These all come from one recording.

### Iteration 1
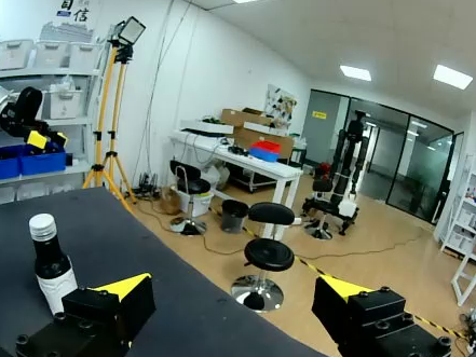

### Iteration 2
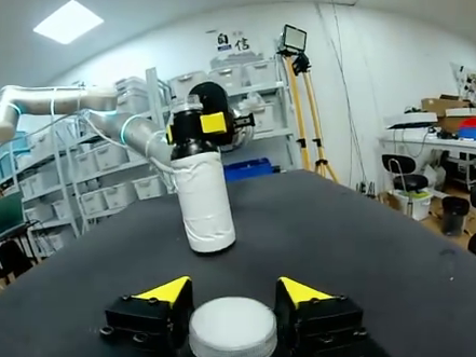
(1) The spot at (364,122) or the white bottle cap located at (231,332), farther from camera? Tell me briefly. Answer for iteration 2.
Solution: the spot at (364,122)
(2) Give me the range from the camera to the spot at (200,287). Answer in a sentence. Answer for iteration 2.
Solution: I'd estimate 0.7ft.
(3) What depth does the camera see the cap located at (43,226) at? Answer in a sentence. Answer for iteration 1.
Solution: The cap located at (43,226) sits about 0.7ft away.
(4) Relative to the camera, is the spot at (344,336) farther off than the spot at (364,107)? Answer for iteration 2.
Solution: No
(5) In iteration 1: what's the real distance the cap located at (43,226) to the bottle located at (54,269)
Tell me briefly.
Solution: Looks like 0.2ft.
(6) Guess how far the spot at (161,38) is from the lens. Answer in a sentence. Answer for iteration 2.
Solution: I'd say 7.4ft.
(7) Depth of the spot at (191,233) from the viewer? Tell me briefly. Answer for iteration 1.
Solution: Estimated at 6.7ft.
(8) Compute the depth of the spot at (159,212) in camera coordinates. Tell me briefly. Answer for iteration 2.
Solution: Roughly 2.0ft from the viewpoint.
